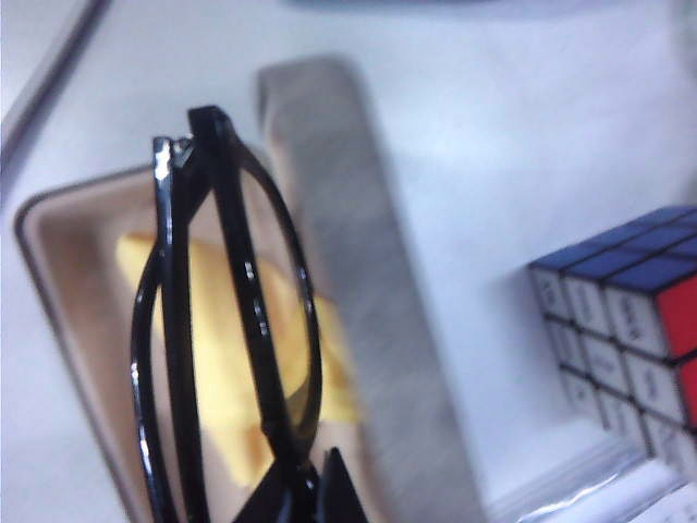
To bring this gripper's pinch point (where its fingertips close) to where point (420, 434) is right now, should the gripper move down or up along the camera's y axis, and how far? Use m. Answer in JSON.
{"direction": "down", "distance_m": 0.022}

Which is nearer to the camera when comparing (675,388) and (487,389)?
(675,388)

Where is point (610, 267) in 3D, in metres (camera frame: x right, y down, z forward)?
(0.074, 0.002, 0.144)

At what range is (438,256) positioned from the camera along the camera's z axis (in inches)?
6.50

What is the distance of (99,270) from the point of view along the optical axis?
14.7 cm

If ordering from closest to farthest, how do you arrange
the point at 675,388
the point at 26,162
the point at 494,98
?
the point at 675,388 < the point at 26,162 < the point at 494,98

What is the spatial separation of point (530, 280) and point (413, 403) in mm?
59

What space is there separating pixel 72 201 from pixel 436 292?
0.376 feet

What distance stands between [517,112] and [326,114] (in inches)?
2.51

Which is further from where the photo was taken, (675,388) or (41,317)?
(41,317)

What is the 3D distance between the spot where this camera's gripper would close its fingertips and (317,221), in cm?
7.8

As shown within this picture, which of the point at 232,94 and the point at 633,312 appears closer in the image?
the point at 633,312

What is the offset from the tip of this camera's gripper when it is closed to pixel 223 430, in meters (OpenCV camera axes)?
(-0.027, 0.010, 0.040)

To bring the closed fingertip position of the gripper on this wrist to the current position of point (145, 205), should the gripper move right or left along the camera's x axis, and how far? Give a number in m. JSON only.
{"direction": "left", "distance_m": 0.052}

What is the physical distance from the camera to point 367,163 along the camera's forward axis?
0.518 ft

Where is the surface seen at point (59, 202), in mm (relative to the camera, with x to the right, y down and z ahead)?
(-85, -17, 143)

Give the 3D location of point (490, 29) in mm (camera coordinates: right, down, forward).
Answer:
(44, -74, 160)

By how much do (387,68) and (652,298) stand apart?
0.327ft

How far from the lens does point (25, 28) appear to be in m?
0.139

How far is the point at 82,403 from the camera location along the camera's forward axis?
0.151 m

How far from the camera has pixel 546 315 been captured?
17.2cm

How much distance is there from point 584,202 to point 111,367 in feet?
0.535

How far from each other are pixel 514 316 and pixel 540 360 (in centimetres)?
1.9

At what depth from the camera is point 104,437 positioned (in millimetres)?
153

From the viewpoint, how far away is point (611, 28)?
166 millimetres

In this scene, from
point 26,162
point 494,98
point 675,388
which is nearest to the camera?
point 675,388

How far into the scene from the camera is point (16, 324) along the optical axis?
0.146 metres
